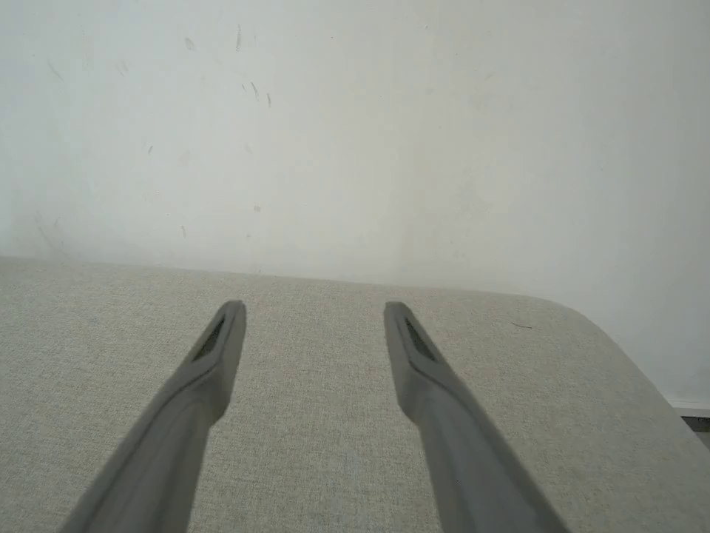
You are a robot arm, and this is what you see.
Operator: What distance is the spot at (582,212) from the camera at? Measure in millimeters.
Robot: From the lens, the spot at (582,212) is about 522 millimetres away.
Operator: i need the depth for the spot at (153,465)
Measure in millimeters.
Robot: The camera is separated from the spot at (153,465) by 59 millimetres.
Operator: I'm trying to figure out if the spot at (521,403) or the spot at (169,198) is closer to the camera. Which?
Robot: In the comparison between the spot at (521,403) and the spot at (169,198), the closer to the camera is the spot at (521,403).
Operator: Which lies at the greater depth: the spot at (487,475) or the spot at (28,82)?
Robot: Of the pair the spot at (487,475) and the spot at (28,82), the one farther out is the spot at (28,82).
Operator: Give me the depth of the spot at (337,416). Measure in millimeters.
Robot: The image puts the spot at (337,416) at a depth of 267 millimetres.
